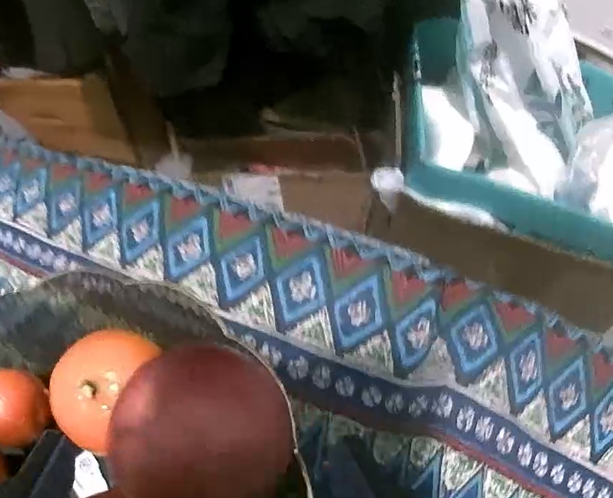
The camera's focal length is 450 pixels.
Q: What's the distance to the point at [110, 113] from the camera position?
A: I'd say 68.3 cm.
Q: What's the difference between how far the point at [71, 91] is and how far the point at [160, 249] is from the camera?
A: Something like 39.9 cm.
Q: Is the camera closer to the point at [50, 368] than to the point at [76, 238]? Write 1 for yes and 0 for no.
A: 1
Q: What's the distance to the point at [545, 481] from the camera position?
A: Around 18.6 cm.
